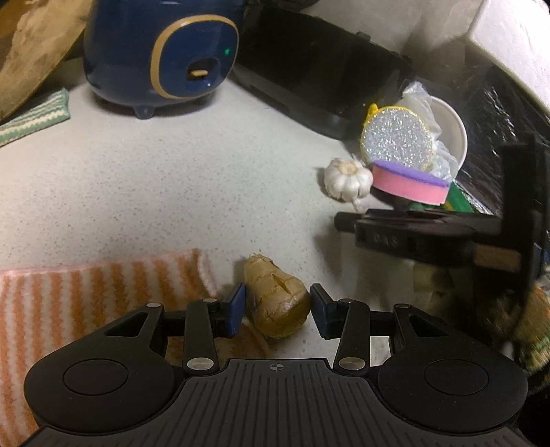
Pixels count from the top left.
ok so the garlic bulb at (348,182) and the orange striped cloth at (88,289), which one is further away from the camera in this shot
garlic bulb
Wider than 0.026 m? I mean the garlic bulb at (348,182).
Yes
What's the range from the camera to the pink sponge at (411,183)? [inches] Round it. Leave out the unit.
11
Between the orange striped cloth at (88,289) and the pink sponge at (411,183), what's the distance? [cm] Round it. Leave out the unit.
33
